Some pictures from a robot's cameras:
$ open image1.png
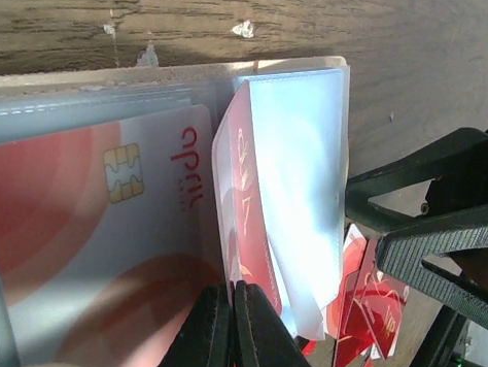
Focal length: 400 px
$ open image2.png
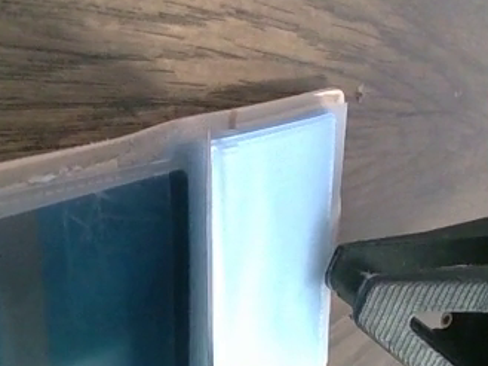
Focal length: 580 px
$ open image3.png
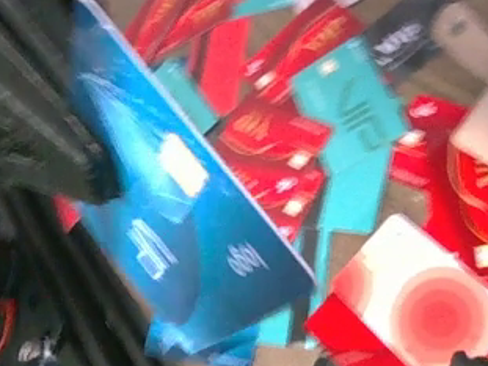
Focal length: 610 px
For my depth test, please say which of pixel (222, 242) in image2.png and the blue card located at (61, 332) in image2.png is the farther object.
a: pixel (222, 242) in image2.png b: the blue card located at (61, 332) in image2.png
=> a
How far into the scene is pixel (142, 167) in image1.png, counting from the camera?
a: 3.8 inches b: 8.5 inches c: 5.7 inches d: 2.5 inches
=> a
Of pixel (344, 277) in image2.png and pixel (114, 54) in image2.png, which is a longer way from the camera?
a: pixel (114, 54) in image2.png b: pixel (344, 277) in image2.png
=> b
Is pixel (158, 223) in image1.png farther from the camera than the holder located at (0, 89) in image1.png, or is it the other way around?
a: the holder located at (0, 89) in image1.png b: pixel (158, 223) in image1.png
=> b
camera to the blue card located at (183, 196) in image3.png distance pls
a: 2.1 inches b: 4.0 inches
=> b
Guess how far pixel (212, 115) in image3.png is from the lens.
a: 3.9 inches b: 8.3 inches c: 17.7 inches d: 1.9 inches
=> c
